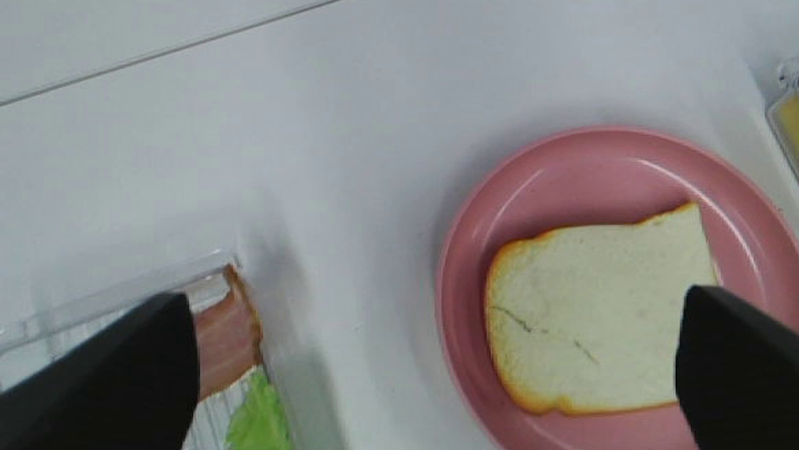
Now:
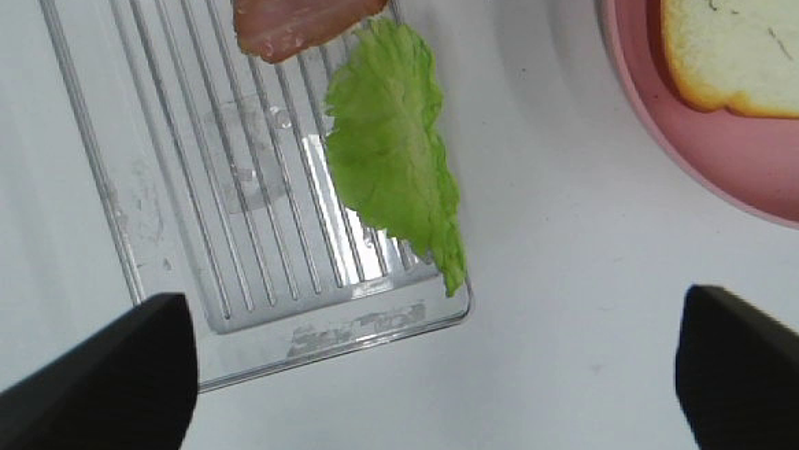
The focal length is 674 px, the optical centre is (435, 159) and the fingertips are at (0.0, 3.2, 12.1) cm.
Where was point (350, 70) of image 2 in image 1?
[245, 410]
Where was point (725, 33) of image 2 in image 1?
[541, 348]
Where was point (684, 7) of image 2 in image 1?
[504, 331]
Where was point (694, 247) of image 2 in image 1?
out of view
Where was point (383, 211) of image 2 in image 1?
out of view
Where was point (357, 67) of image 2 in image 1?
[250, 408]
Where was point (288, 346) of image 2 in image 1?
out of view
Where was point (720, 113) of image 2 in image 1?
[552, 415]
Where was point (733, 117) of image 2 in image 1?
[563, 417]
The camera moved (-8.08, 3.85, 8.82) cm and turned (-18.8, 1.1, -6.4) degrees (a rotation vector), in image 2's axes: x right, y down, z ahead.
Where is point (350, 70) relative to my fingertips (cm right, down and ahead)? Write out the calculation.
Same point in image 1: (245, 410)
Lens distortion: small
Without the rotation = (245, 410) rotated by (18.8, -1.1, 6.4) degrees = (229, 157)
Parallax in x = 229 - 350 = -121 px
Pixels from centre = 229 - 435 = -206 px
Depth = (focal length · move right - pixels from centre · move ahead) / parallax = (674 · (-8.08) - (-206) · 8.82) / (-121) = (-5445.92 - (-1816.92)) / (-121) = -3629 / (-121) = 30.0 cm
Right of the camera = (x - centre x) · depth / focal length = (350 - 435) · 30.0 / 674 = -3.8 cm
Down from the camera = (y - centre y) · depth / focal length = (70 - 159) · 30.0 / 674 = -4.0 cm
From the fingertips = (right, down, depth) - fingertips = (-3.8, -4.0, 30.0) - (0.0, 3.2, 12.1) = (-3.8, -7.2, 17.9) cm
Between the fingers? no
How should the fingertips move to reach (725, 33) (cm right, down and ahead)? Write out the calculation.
Same point in image 1: (541, 348)
Lens distortion: small
Without the rotation = (541, 348) rotated by (18.8, -1.1, 6.4) degrees = (515, 132)
Parallax in x = 515 - 725 = -210 px
Pixels from centre = 515 - 435 = 80 px
Depth = (focal length · move right - pixels from centre · move ahead) / parallax = (674 · (-8.08) - 80 · 8.82) / (-210) = (-5445.92 - 705.6) / (-210) = -6151.52 / (-210) = 29.3 cm
Right of the camera = (x - centre x) · depth / focal length = (725 - 435) · 29.3 / 674 = 12.6 cm
Down from the camera = (y - centre y) · depth / focal length = (33 - 159) · 29.3 / 674 = -5.5 cm
From the fingertips = (right, down, depth) - fingertips = (12.6, -5.5, 29.3) - (0.0, 3.2, 12.1) = (12.6, -8.7, 17.2) cm
Between the fingers? no
